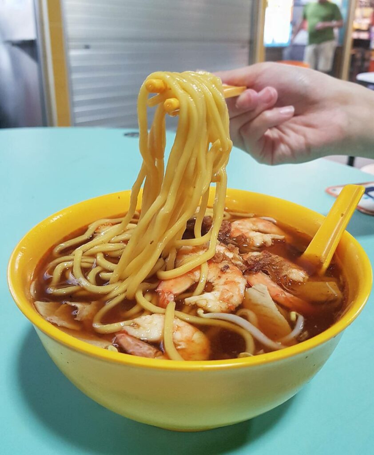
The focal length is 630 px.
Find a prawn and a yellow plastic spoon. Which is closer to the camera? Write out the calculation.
Prawn: pixel (155, 335), depth ≈ 30.0 cm
Yellow plastic spoon: pixel (332, 229), depth ≈ 35.5 cm
Compare the depths: 30.0 < 35.5
Answer: prawn
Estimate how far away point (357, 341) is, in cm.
33.7
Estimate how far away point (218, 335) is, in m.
0.305
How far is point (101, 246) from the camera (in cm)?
36.3
